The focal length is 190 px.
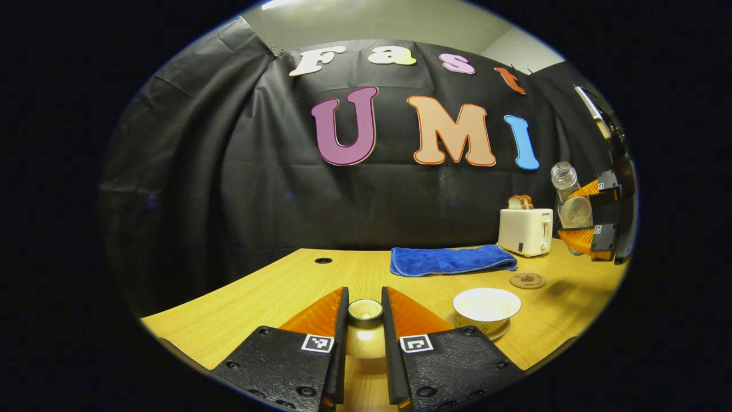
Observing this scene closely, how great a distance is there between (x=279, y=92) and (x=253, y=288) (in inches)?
31.63

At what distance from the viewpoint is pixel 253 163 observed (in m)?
0.51

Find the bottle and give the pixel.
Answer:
[570,206]

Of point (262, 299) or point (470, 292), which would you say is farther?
point (262, 299)

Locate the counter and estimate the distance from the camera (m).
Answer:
(274, 291), 0.265 m

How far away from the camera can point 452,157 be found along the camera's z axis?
0.55m

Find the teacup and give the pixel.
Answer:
(485, 307)

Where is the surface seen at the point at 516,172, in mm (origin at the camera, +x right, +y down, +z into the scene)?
(579, -158, 517)

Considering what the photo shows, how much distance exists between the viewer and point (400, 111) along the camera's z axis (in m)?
0.57

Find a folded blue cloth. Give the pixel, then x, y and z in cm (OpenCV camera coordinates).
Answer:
(452, 261), at (20.9, 14.4, 39.2)

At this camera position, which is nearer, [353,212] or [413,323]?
[413,323]

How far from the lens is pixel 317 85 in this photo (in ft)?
1.96

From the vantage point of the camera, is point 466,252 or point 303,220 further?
point 303,220

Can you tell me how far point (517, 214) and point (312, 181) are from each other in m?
0.69

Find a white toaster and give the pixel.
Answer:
(525,231)

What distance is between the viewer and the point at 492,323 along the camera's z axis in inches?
4.08

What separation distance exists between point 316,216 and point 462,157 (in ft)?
1.87

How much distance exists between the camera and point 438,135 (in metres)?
0.55

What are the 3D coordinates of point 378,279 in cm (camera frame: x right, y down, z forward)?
(2.8, 17.2, 36.5)

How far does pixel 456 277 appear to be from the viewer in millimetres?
334

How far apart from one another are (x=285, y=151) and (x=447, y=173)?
576mm

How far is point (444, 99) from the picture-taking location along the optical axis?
1.793 feet

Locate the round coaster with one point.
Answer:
[527,281]
